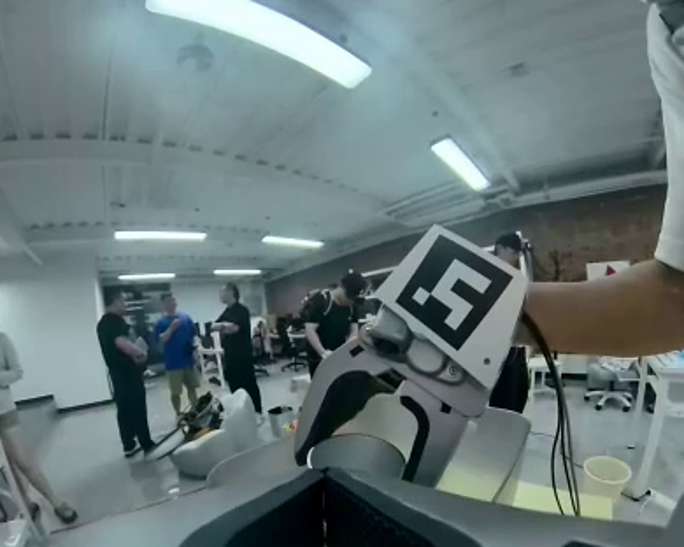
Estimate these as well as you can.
closer to viewer the spot at pixel <199, 400> vs the spot at pixel <137, 225>:
the spot at pixel <199, 400>
straight-line distance the spot at pixel <199, 400> to the spot at pixel <114, 367>:
0.9 metres
which farther the spot at pixel <114, 367> vs the spot at pixel <511, 183>:
the spot at pixel <511, 183>
the spot at pixel <97, 237> distance from viewpoint:
3.3 metres
sensor-to-spot at pixel <127, 148> distance:
2.0 metres
